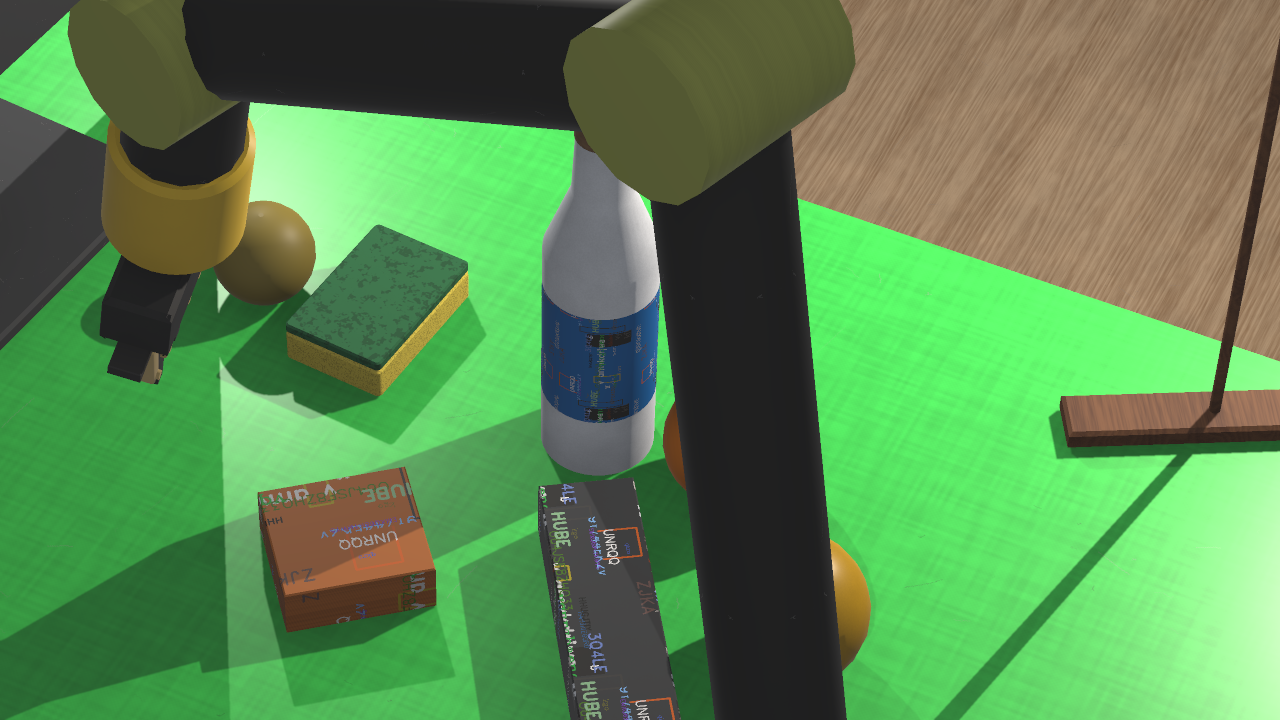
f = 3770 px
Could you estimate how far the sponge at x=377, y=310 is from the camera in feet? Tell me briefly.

That's 6.6 ft.

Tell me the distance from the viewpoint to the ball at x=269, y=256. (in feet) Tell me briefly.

It's roughly 6.6 ft from the lens.

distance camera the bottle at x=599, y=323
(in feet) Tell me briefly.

The depth is 6.2 ft.

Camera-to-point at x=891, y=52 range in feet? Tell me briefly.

Looks like 11.6 ft.

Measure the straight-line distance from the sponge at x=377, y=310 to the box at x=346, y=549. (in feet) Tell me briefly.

roughly 0.6 ft

